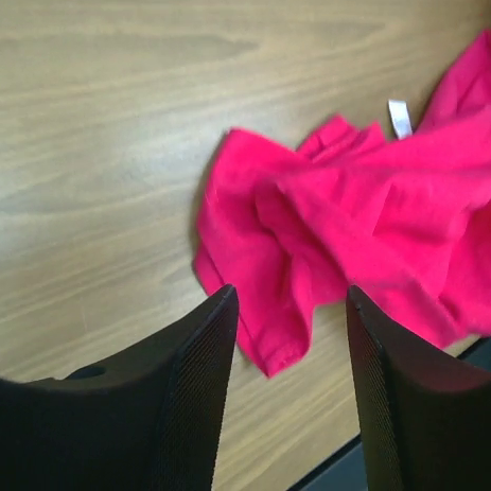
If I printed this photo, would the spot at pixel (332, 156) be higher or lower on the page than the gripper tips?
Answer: higher
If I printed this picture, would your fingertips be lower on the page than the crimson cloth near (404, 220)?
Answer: yes
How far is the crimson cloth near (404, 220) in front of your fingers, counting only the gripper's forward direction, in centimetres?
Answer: 11.7 centimetres
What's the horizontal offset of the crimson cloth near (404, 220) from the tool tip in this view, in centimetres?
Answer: 7.5 centimetres to the right
